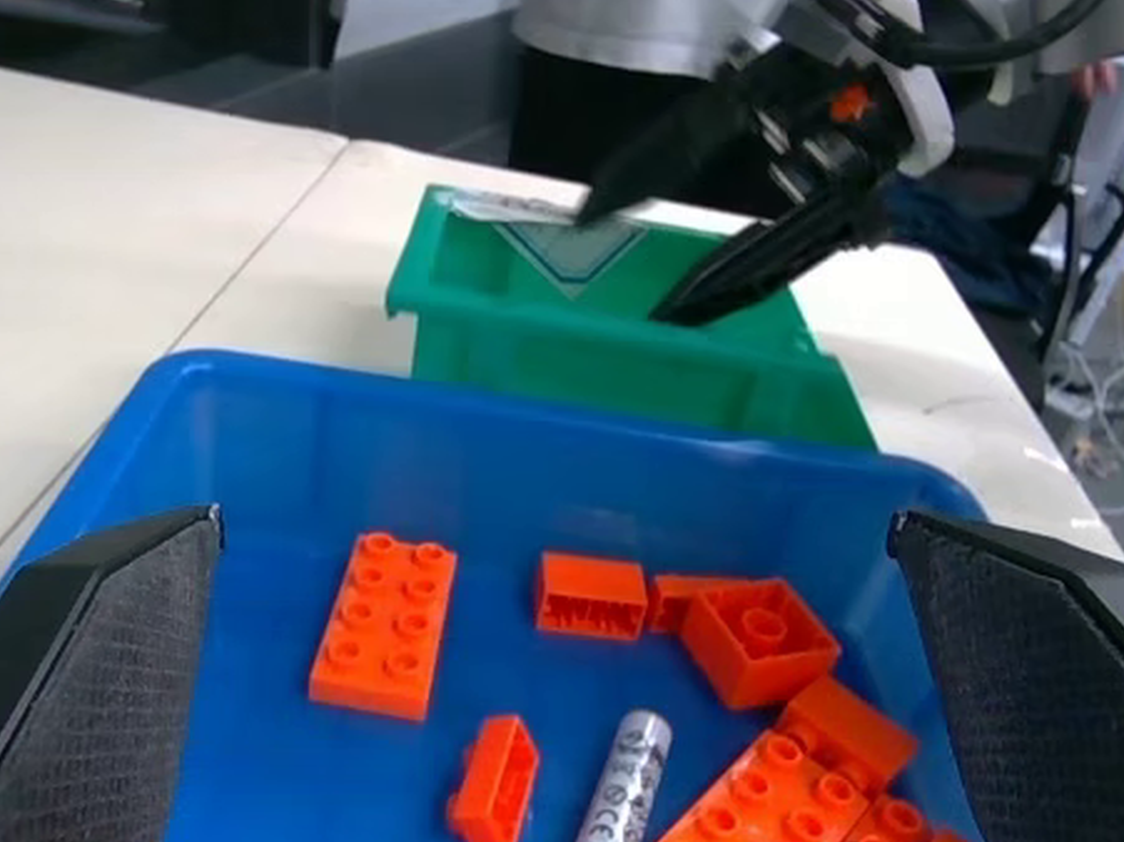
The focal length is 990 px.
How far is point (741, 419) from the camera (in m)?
0.30
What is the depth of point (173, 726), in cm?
8.5
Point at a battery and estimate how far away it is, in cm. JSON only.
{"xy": [609, 840], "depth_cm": 21.9}
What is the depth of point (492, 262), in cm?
38.4
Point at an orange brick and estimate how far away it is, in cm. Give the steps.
Pixel: (382, 636)
Endpoints: (332, 614), (440, 635)
Size in pixels = sqrt((440 - 332)^2 + (635 - 614)^2) = 110 px
Physical size: about 3.0 cm
Depth = focal length * physical size / size in pixels = 990 * 3.0 / 110 = 27.0 cm
